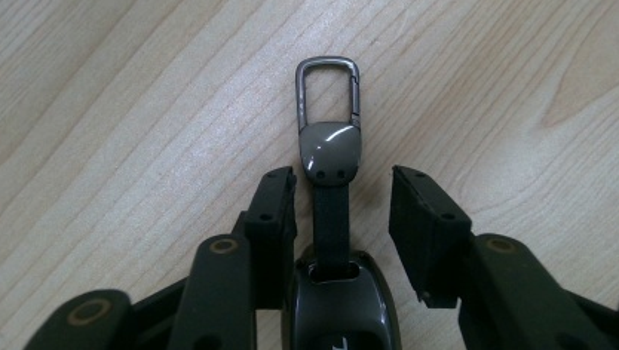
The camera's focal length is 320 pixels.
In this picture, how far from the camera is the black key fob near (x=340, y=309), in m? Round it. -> 0.10 m
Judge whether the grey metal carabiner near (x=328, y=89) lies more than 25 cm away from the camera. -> no
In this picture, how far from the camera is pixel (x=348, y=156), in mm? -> 89 mm
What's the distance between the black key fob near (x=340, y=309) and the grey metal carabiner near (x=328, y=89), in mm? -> 73 mm
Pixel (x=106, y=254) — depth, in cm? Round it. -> 12 cm
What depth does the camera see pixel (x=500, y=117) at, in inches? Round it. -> 5 in
